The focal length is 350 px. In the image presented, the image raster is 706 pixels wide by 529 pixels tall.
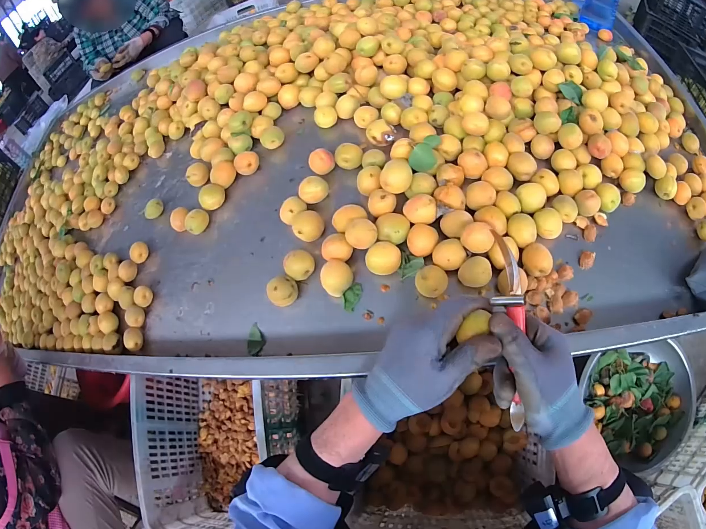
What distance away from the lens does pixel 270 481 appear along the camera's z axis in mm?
285

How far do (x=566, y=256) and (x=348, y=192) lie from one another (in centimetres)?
35.8

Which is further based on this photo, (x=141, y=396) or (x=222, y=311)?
(x=141, y=396)

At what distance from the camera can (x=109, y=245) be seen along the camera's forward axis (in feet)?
2.076

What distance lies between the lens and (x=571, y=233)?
460 mm

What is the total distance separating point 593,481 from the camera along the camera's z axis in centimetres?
22.0

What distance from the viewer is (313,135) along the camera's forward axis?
628 mm

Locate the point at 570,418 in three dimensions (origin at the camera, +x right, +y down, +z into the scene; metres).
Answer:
(0.183, 0.131, 0.236)

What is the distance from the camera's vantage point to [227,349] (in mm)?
494

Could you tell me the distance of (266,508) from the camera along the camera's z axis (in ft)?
0.880

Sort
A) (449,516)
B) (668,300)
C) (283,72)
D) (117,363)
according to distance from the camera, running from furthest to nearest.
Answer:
1. (283,72)
2. (449,516)
3. (117,363)
4. (668,300)

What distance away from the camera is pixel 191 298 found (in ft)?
1.760

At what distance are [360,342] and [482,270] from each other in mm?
184

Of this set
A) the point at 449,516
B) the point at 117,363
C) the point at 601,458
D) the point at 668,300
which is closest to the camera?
the point at 601,458

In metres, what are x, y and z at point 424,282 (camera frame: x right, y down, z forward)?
(0.090, 0.023, 0.435)

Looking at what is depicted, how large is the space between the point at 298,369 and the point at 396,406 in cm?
15.3

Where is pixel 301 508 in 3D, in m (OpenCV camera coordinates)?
(-0.059, 0.228, 0.274)

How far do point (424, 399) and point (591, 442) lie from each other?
0.164 meters

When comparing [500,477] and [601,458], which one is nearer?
[601,458]

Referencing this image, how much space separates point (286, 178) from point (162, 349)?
0.361 metres

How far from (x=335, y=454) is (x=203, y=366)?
0.233m

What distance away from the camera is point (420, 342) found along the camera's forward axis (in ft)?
0.957

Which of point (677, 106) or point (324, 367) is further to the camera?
point (677, 106)
